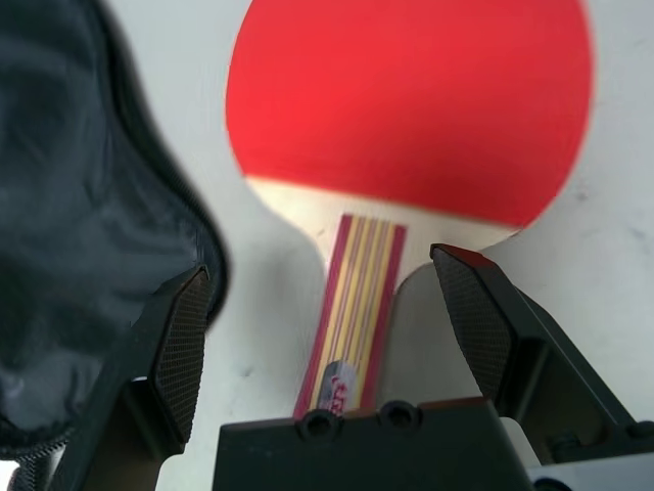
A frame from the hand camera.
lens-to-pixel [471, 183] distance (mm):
170
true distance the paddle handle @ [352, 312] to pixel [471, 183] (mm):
74
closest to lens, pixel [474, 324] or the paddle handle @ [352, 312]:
pixel [474, 324]
